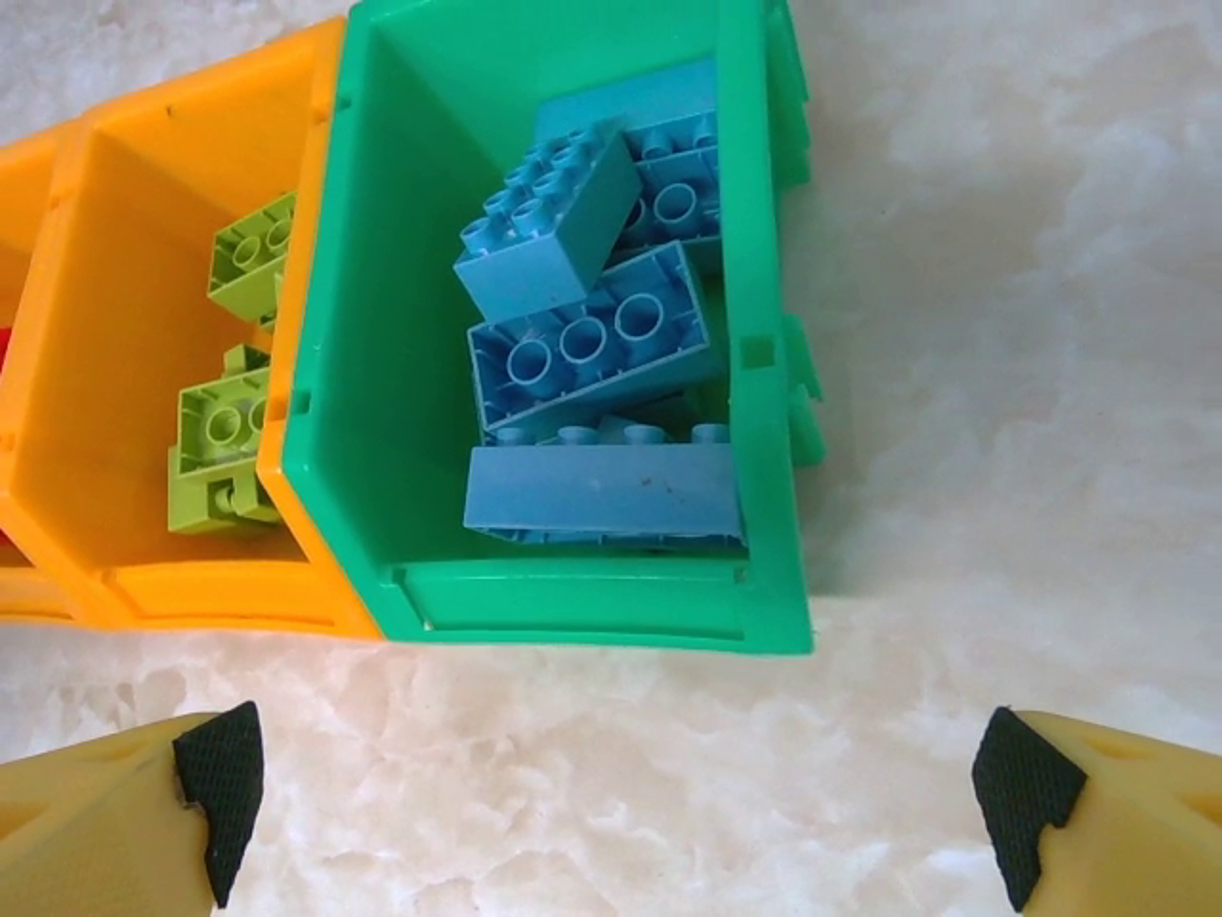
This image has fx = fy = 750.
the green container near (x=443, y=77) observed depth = 22.8 centimetres
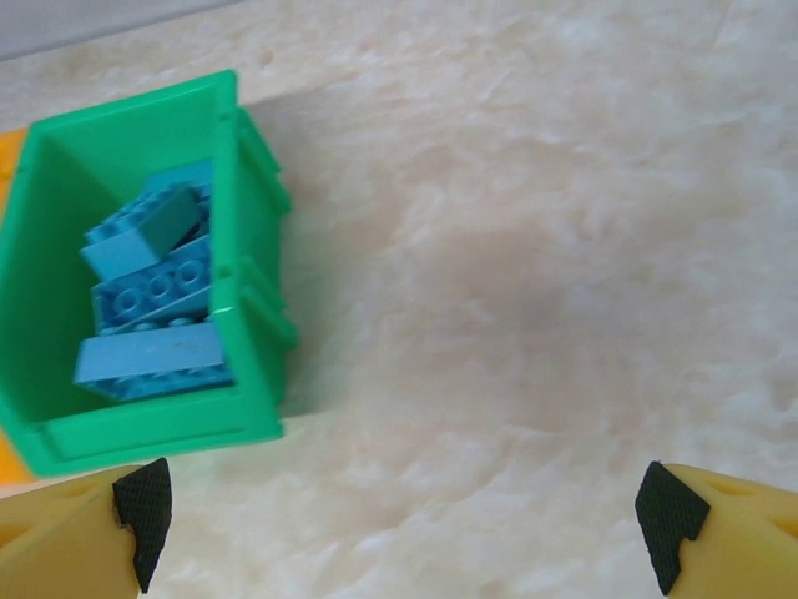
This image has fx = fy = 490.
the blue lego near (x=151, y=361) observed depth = 19.9 centimetres
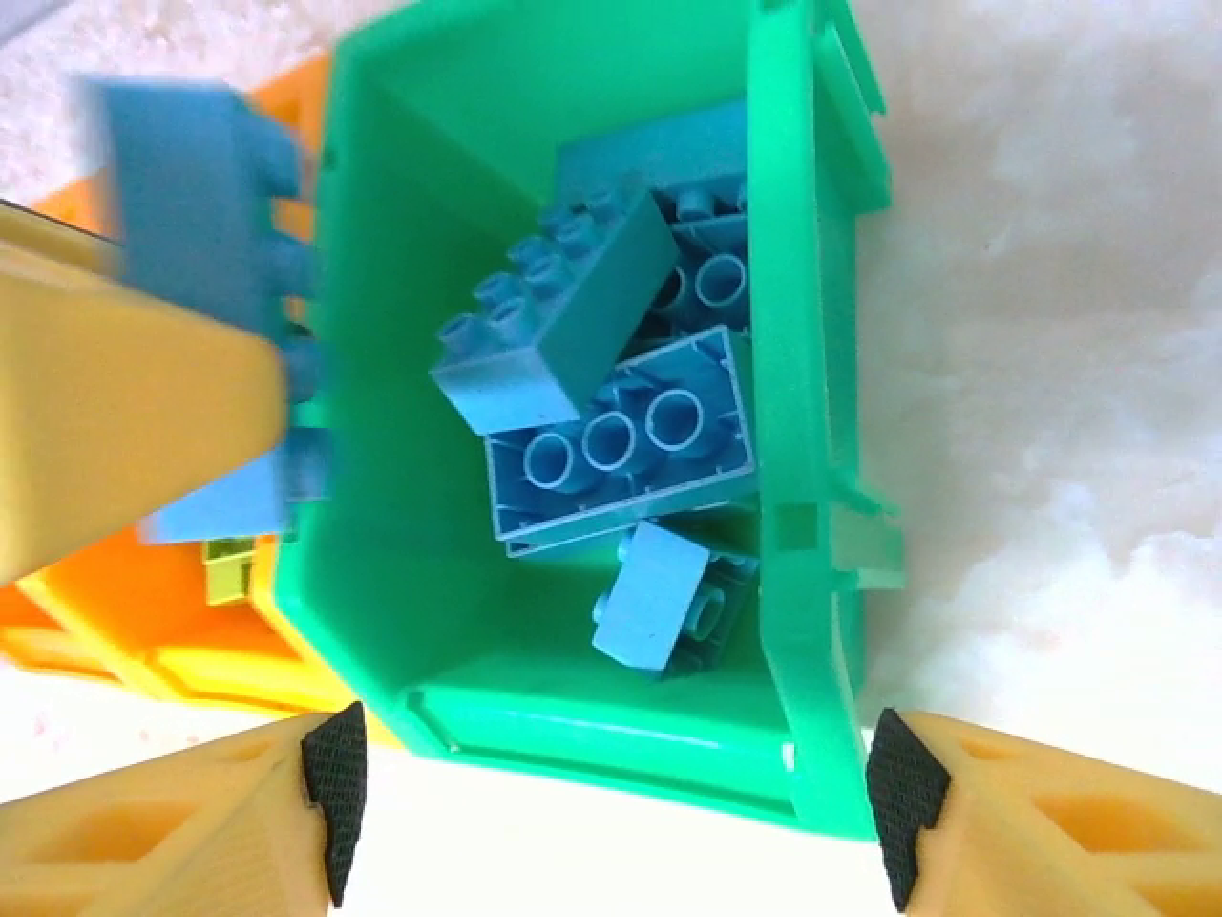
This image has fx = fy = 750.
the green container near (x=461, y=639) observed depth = 19.3 centimetres
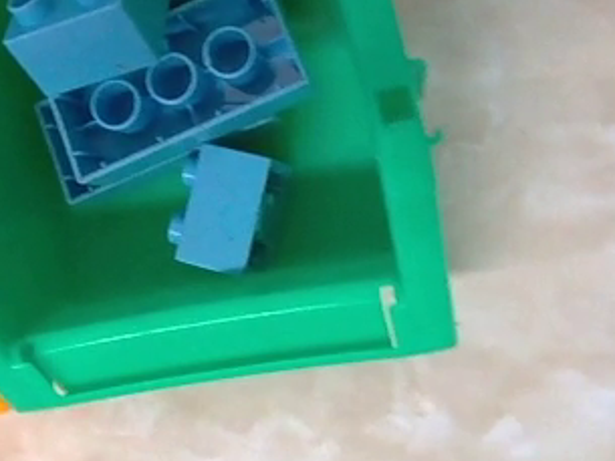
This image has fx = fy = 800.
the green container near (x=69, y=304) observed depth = 22.9 centimetres
